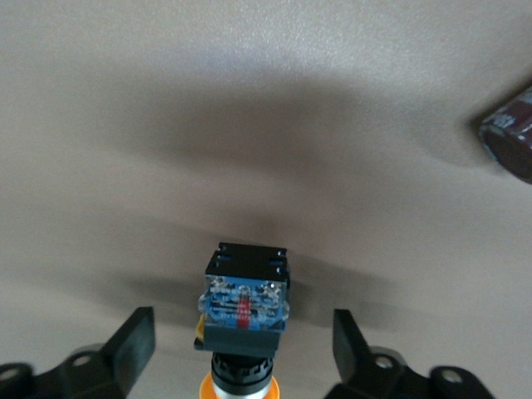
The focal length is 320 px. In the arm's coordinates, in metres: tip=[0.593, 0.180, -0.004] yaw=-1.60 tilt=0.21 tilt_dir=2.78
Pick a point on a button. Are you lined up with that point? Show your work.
Button: pixel (244, 303)
Going straight down, the gripper lands at: (246, 317)
Gap right in the picture ≈ 0.003 m
Gap up in the picture ≈ 0.028 m
Picture right, in the arm's axes = (cos(yaw), sin(yaw)) = (cos(-1.60), sin(-1.60)) = (-0.029, -1.000)
Picture up, in the arm's axes = (-sin(yaw), cos(yaw)) = (1.000, -0.029)
Move = gap right * picture right + gap up * picture up = 0.003 * (-0.029, -1.000) + 0.028 * (1.000, -0.029) = (0.028, -0.004) m
New position = tip + move = (0.593, 0.180) + (0.028, -0.004) = (0.621, 0.176) m
Distance to move = sqrt(0.028^2 + (-0.004)^2) = 0.028 m
Lined up (within 0.02 m)? 0.028 >= 0.02, so no
